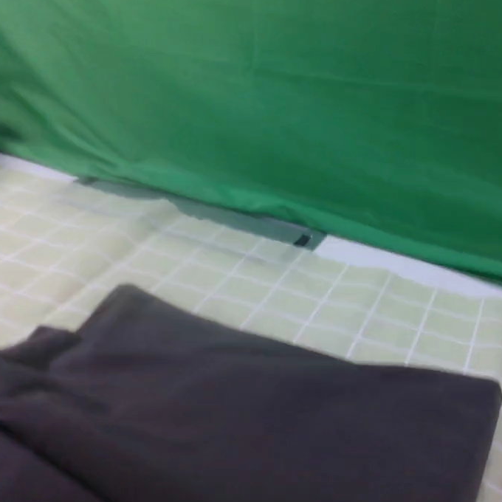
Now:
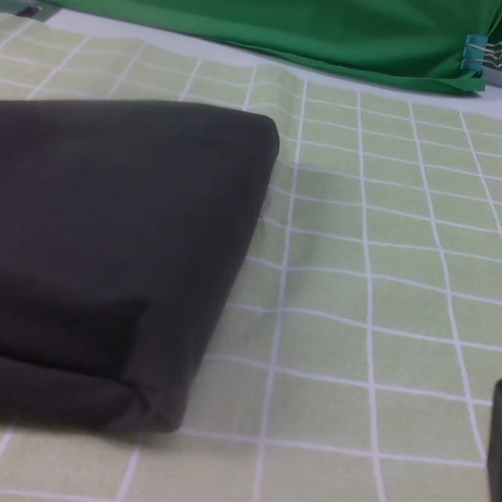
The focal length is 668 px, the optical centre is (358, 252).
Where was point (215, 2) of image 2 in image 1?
[454, 237]
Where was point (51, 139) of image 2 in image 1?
[319, 401]
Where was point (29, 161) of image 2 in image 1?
[302, 425]
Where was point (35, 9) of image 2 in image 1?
[307, 238]
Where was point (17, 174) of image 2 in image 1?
[294, 439]
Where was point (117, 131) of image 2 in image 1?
[369, 394]
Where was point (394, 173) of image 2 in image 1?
out of view
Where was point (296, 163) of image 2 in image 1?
out of view
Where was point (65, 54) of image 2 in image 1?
[329, 286]
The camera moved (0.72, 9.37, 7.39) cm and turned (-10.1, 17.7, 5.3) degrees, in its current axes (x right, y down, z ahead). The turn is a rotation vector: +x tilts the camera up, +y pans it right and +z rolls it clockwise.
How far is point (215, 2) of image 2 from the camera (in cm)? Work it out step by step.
In image 1: (454, 237)
Lens distortion: small
Corrected for the turn = (454, 237) rotated by (10.1, -17.7, -5.3) degrees = (238, 117)
Parallax in y = 117 − 2 = 115 px
Pixels from centre = 117 − 252 = -135 px
Depth = (focal length × move down − pixels from centre × move ahead) / parallax = (668 × 9.37 − (-135) × 7.39) / 115 = (6259.16 − (-997.65)) / 115 = 7256.81 / 115 = 63.1 cm
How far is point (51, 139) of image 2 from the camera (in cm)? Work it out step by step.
In image 1: (319, 401)
Lens distortion: small
Corrected for the turn = (319, 401) rotated by (10.1, -17.7, -5.3) degrees = (114, 299)
Parallax in y = 299 − 139 = 160 px
Pixels from centre = 299 − 252 = 47 px
Depth = (focal length × move down − pixels from centre × move ahead) / parallax = (668 × 9.37 − 47 × 7.39) / 160 = (6259.16 − 347.33) / 160 = 5911.83 / 160 = 36.9 cm
